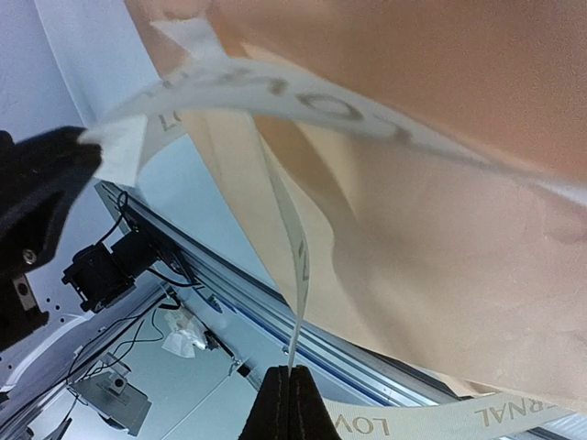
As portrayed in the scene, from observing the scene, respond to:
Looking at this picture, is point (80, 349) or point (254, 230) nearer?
point (254, 230)

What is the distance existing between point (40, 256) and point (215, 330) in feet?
2.097

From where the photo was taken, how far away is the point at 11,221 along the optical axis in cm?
6.9

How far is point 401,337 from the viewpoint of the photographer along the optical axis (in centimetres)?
11.2

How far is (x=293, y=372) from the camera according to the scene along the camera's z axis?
85 millimetres

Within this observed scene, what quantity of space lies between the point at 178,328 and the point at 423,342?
75.7 centimetres

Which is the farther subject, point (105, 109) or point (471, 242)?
point (105, 109)

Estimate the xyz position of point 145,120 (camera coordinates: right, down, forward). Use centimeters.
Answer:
(-4.4, -3.1, 8.9)

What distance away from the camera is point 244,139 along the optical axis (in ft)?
0.336

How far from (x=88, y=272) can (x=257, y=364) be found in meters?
0.395

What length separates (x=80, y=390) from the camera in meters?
0.575

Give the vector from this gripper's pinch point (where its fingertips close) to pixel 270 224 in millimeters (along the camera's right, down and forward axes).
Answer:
(-9, -50, 38)

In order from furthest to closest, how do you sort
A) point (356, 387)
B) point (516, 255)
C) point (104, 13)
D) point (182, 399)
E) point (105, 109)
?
point (182, 399)
point (105, 109)
point (356, 387)
point (104, 13)
point (516, 255)

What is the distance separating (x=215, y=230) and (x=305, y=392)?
23.0cm

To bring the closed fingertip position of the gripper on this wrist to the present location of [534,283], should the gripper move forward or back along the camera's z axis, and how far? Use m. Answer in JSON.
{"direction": "back", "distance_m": 0.034}

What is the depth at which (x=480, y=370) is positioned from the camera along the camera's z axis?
0.088 metres

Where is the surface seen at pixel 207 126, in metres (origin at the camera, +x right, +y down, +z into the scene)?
(-0.027, -0.033, 0.104)

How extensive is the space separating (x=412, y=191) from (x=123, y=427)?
0.854 m

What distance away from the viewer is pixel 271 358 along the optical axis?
500mm

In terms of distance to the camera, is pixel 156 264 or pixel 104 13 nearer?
pixel 104 13

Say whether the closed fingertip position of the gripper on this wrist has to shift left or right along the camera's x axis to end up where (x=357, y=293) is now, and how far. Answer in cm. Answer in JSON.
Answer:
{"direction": "right", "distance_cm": 2.4}

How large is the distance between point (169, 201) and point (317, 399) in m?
0.311

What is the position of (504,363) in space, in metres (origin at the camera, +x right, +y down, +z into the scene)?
(0.070, 0.046, 0.078)

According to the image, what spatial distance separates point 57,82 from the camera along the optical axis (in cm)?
40.1

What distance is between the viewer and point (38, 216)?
0.095 meters

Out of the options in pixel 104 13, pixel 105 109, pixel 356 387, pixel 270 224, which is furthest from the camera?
pixel 105 109

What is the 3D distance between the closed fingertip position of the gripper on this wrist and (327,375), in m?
0.224
